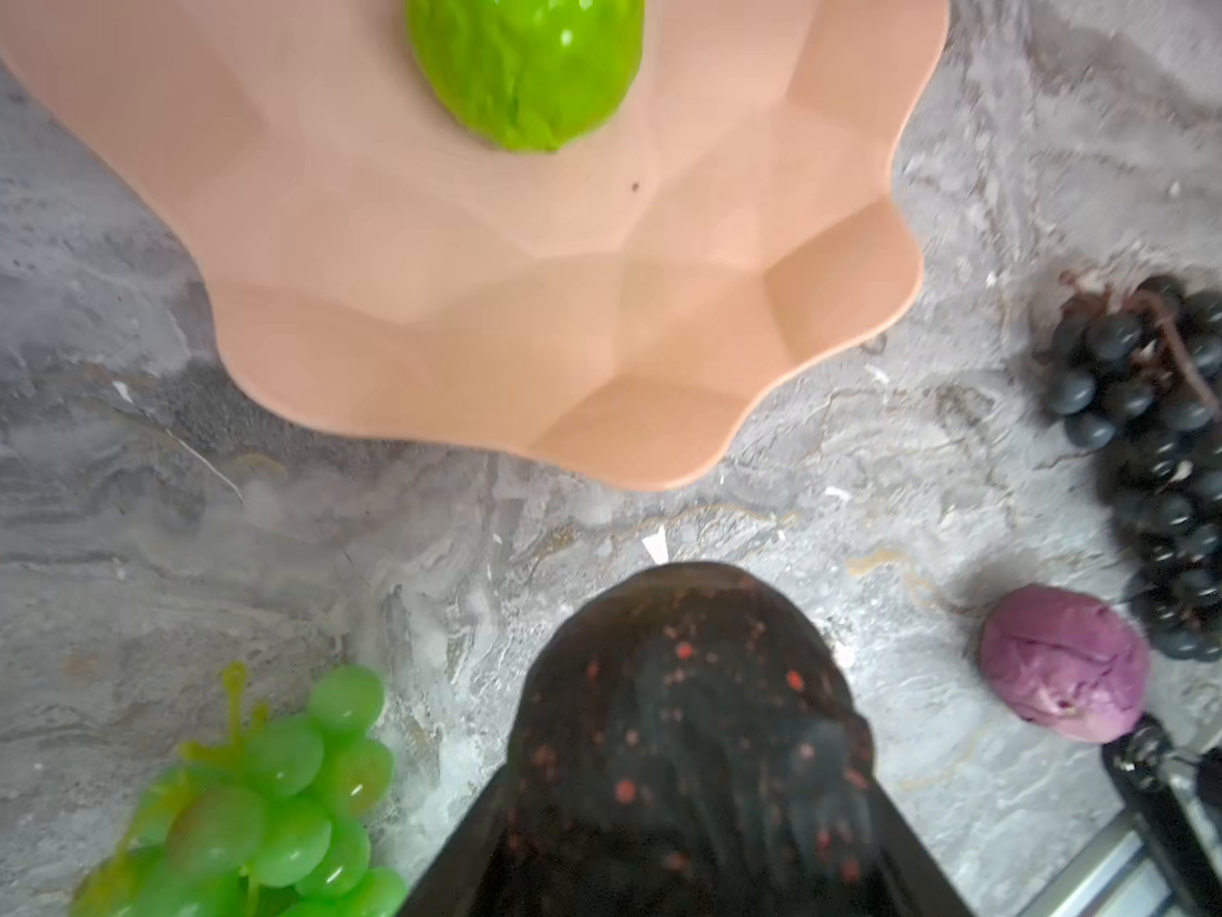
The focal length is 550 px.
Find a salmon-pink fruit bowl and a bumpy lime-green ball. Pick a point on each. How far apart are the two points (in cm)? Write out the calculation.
Salmon-pink fruit bowl: at (568, 306), depth ≈ 20.2 cm
Bumpy lime-green ball: at (523, 35), depth ≈ 15.7 cm
Gap across the image ≈ 6.0 cm
Depth gap = 20.2 − 15.7 = 4.5 cm
Total distance = √(gap across the image² + depth gap²) = √(6.0² + 4.5²) = 7.5 cm
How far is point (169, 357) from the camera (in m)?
0.182
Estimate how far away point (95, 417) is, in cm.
17.6
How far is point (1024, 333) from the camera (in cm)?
27.5
